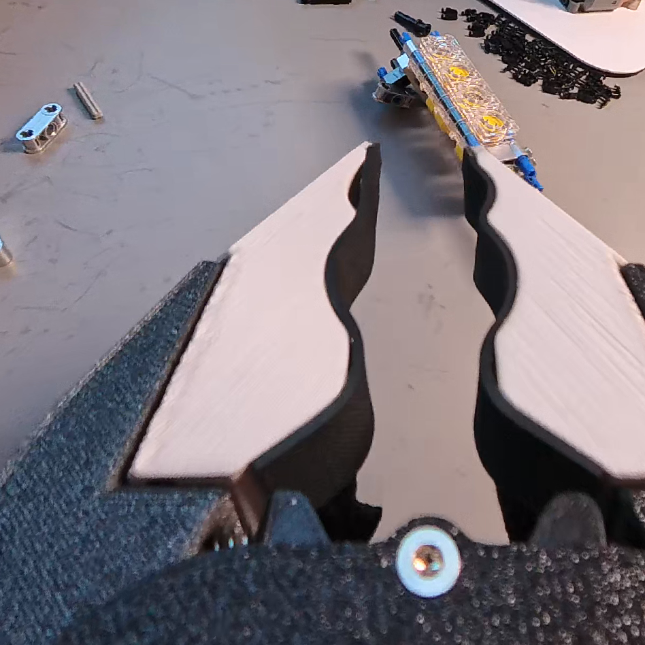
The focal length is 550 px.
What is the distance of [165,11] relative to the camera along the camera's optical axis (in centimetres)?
29.3

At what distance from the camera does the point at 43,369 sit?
20.5 cm

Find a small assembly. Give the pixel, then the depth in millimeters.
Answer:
(464, 88), 208 millimeters

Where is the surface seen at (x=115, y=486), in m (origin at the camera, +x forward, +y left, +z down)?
(0.073, 0.022, 0.017)

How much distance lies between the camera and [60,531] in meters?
0.070

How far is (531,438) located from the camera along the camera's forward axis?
2.68 inches

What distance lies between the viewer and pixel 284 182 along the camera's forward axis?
0.786 ft

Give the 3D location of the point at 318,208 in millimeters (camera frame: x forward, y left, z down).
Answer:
(109, 0, -24)

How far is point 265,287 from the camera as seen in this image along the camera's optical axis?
0.309ft

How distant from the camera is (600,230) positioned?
0.225 meters

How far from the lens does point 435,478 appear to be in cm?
18.4
